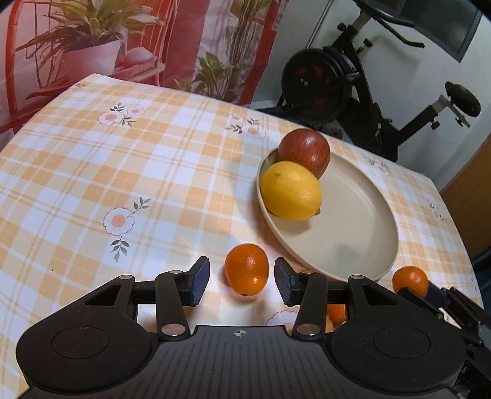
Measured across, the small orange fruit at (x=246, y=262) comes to 3.4 centimeters.
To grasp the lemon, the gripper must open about 5.6 centimeters.
